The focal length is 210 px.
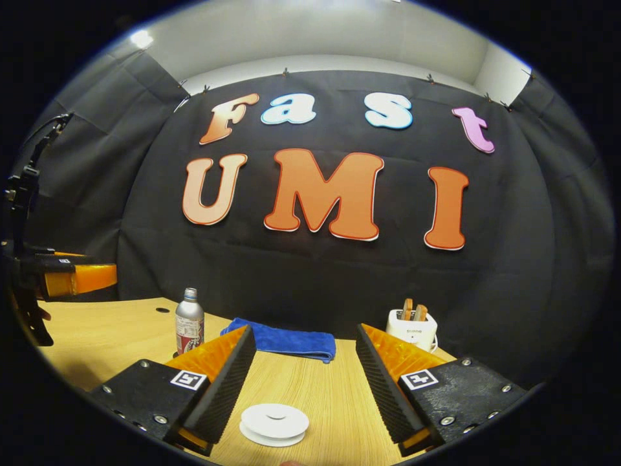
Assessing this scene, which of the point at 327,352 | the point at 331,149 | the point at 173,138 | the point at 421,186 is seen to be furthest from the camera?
the point at 173,138

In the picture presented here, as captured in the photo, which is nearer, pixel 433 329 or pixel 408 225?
pixel 433 329

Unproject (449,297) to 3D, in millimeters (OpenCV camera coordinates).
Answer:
(458, 234, 532)

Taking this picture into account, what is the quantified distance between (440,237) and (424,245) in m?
0.065

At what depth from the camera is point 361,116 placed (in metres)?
0.663

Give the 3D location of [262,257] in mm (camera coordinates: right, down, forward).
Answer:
(-152, 88, 641)

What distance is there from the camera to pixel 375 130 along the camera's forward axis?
0.636 metres

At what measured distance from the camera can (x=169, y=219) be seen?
0.712m

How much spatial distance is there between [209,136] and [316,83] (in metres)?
0.598

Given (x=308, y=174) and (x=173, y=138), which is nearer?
(x=308, y=174)

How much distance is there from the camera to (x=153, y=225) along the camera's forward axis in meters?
0.726

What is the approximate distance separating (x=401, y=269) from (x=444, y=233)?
7.46 inches

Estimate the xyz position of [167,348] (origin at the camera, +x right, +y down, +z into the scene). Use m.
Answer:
(-0.351, 0.321, 0.336)

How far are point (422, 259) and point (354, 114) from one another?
0.647 meters

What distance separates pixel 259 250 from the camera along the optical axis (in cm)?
64.2

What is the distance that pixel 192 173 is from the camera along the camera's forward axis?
72.6cm

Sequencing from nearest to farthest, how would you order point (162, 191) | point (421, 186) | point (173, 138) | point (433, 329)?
point (433, 329), point (421, 186), point (162, 191), point (173, 138)

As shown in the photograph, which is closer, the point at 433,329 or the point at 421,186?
the point at 433,329

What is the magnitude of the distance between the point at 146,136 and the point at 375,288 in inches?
57.98

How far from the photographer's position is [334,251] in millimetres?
613

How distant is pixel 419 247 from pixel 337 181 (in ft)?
1.125

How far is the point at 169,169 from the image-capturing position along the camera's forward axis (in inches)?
30.07

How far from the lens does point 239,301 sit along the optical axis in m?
0.651
